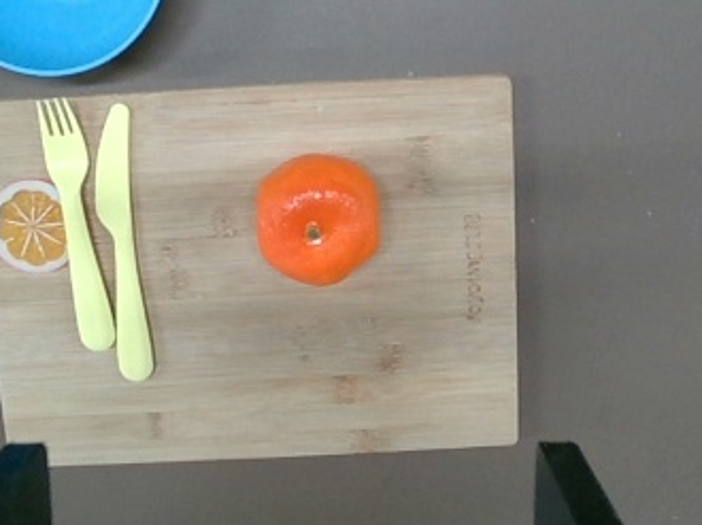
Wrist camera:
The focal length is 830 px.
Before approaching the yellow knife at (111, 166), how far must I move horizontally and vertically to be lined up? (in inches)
5.2 in left, 0.9 in up.

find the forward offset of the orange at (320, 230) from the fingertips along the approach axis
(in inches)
Approximately 11.3 in.

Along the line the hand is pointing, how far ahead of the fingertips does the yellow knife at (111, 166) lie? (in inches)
Approximately 13.3 in.

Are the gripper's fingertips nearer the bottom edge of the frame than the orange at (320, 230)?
Yes.

